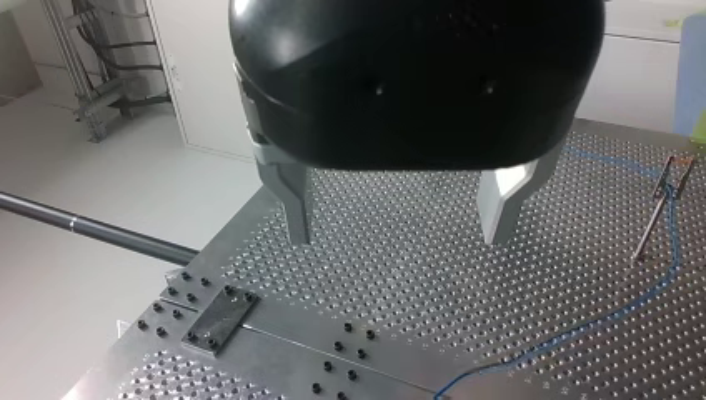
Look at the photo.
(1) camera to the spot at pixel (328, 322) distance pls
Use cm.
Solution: It's 63.7 cm away.
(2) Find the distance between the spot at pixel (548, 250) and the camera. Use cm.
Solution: Close to 73.8 cm.
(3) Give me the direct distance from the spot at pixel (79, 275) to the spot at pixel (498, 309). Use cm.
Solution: roughly 153.8 cm
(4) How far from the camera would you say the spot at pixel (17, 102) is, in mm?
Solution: Its depth is about 2527 mm.
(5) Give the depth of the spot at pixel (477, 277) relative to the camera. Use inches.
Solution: 27.4 in.
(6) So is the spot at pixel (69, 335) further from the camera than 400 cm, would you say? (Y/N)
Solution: N.
